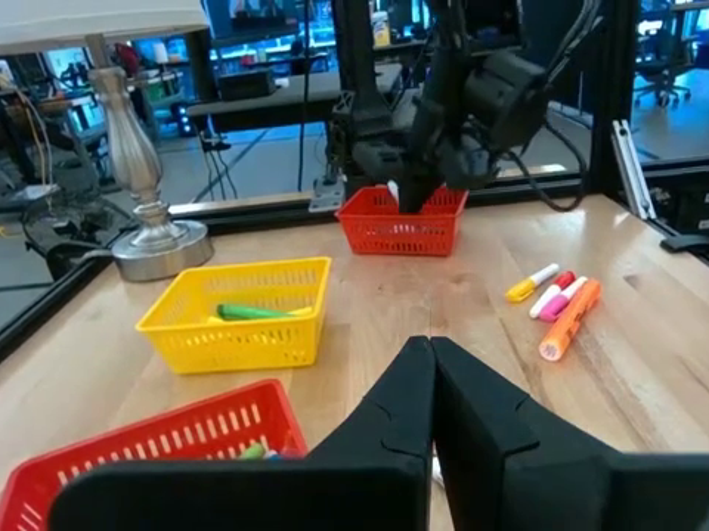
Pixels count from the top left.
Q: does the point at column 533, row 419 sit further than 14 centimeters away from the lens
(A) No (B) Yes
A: (A)
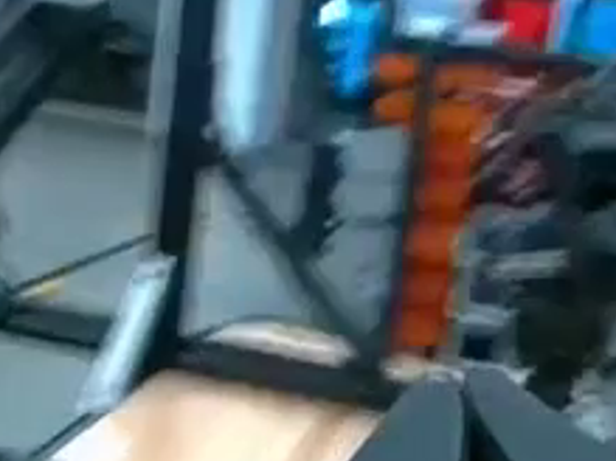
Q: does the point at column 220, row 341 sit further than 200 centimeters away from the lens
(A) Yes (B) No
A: (B)
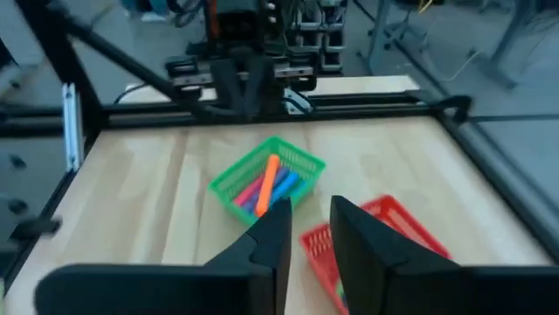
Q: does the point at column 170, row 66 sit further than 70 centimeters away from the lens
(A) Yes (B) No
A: (B)
